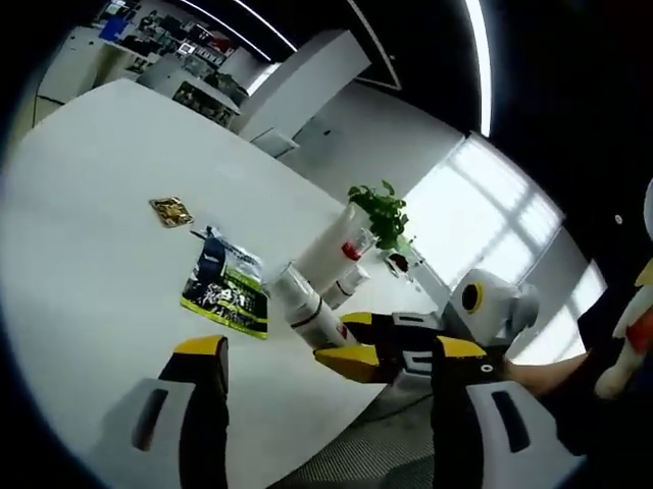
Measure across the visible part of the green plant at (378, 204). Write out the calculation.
Real span ~ 30.9 cm
Opposite edges: (368, 186), (398, 236)
Span in the image = sqrt((398 - 368)**2 + (236 - 186)**2) = 58 px
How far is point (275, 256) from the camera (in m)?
0.43
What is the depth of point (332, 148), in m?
3.23
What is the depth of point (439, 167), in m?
2.43
